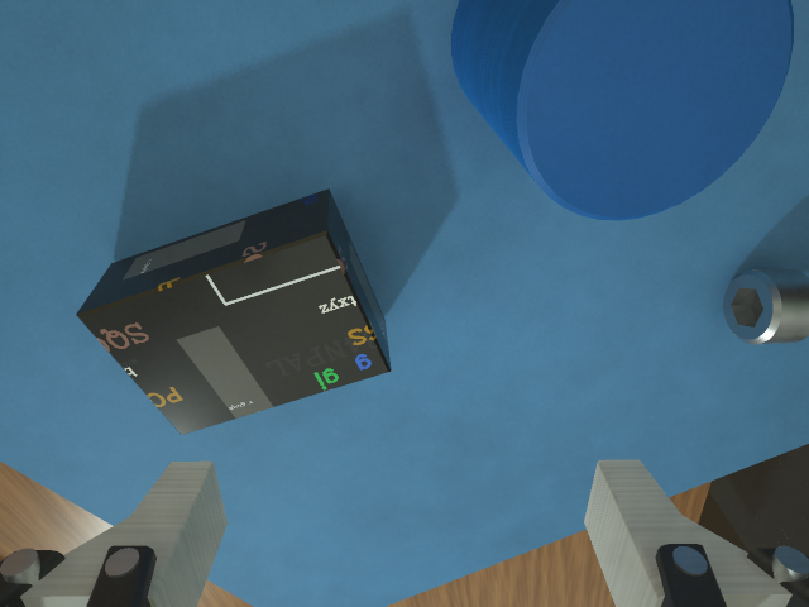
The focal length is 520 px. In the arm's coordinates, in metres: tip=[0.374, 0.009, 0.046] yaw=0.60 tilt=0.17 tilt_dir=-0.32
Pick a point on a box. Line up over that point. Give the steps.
Box: at (243, 315)
Spot straight below the gripper: (379, 279)
Gap right in the image ≈ -0.037 m
Gap up in the image ≈ 0.008 m (as if seen from straight overhead; perspective puts the point's pixel below the landing spot)
Image right, in the arm's axes = (cos(yaw), sin(yaw)) = (cos(0.60), sin(0.60)) = (0.825, 0.565)
Image up, in the arm's axes = (-sin(yaw), cos(yaw)) = (-0.565, 0.825)
Move = gap right * image right + gap up * image up = -0.037 * (0.825, 0.565) + 0.008 * (-0.565, 0.825) = (-0.035, -0.014) m
Target = tip + move = (0.374, 0.009) + (-0.035, -0.014) = (0.339, -0.005) m
Length of the move = sqrt((-0.035)^2 + (-0.014)^2) = 0.038 m
Lined up before the move (within 0.02 m)? 0.038 >= 0.02, so no
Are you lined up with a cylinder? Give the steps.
Cylinder: at (623, 91)
Spot straight below the gripper: (379, 279)
Gap right in the image ≈ 0.036 m
Gap up in the image ≈ 0.070 m
Image right, in the arm's axes = (cos(yaw), sin(yaw)) = (cos(0.60), sin(0.60)) = (0.825, 0.565)
Image up, in the arm's axes = (-sin(yaw), cos(yaw)) = (-0.565, 0.825)
Move = gap right * image right + gap up * image up = 0.036 * (0.825, 0.565) + 0.070 * (-0.565, 0.825) = (-0.010, 0.078) m
Target = tip + move = (0.374, 0.009) + (-0.010, 0.078) = (0.364, 0.087) m
Length of the move = sqrt((-0.010)^2 + 0.078^2) = 0.079 m
Lined up (within 0.02 m)? 0.079 >= 0.02, so no
